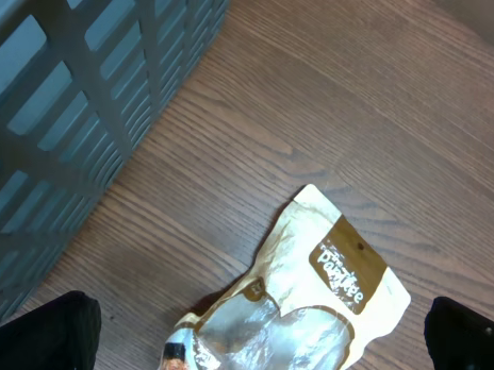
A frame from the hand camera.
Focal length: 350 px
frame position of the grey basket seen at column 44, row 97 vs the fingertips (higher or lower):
Higher.
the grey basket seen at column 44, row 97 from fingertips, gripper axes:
Left by 69 mm, then up by 51 mm, then forward by 41 mm.
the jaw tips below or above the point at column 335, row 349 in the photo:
Above.
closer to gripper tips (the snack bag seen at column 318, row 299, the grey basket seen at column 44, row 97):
The grey basket.
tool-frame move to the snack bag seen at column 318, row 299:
Right by 51 mm, then down by 140 mm, then forward by 152 mm.
